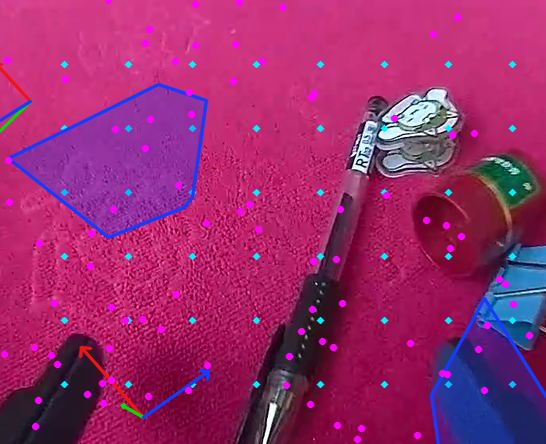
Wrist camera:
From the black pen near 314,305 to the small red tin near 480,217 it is 5.3 centimeters.
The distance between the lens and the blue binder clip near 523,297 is 13.0 centimeters.
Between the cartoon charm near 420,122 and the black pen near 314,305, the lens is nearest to the black pen.
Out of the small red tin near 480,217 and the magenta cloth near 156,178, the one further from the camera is the magenta cloth.
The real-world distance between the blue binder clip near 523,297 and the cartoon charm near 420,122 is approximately 7.1 centimeters.
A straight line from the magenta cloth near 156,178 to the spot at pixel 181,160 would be 1.1 centimeters long.
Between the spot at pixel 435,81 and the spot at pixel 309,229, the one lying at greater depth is the spot at pixel 435,81.
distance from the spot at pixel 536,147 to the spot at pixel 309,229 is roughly 10.8 centimeters
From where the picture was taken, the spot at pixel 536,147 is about 18.2 centimeters away.
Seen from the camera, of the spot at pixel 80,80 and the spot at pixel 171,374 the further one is the spot at pixel 80,80.
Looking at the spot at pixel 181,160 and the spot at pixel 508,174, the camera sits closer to the spot at pixel 508,174.
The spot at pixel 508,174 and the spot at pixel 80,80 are 17.2 centimeters apart.
